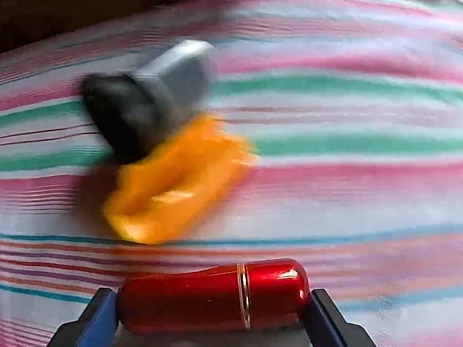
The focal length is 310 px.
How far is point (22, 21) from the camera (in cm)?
23.6
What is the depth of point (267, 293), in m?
0.10
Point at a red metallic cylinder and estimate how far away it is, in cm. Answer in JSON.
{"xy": [256, 294], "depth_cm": 10.4}
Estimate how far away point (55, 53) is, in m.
0.23
